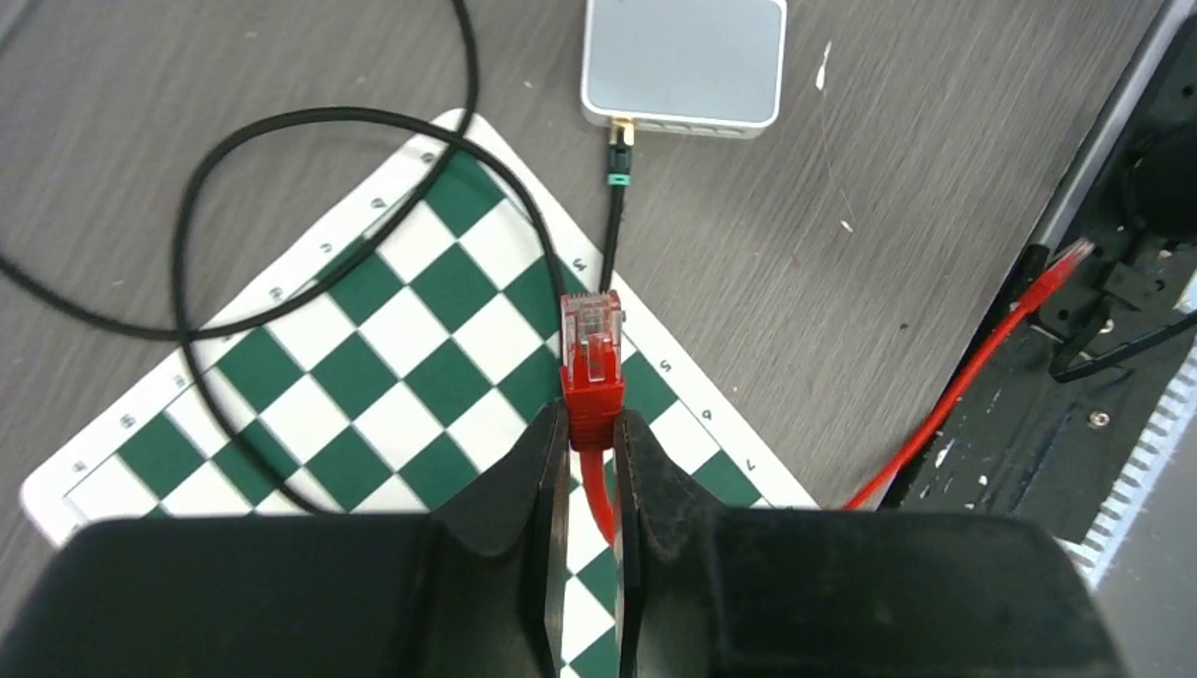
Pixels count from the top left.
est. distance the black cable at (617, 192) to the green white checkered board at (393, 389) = 6.5 inches
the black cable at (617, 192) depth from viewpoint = 12.9 inches
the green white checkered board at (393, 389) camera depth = 13.4 inches
